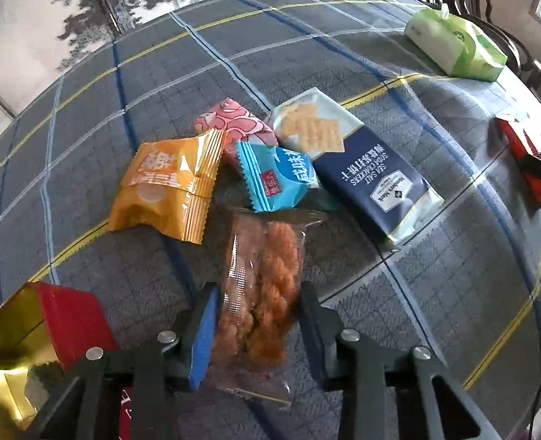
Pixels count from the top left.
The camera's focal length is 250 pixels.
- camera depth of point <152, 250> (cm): 13.6
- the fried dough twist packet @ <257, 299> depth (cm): 10.8
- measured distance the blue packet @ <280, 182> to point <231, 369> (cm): 9.1
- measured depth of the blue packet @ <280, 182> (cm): 11.6
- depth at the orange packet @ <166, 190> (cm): 11.7
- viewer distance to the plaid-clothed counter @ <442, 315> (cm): 11.5
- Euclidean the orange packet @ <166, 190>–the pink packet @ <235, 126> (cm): 5.5
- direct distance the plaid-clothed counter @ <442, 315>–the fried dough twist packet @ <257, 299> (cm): 11.2
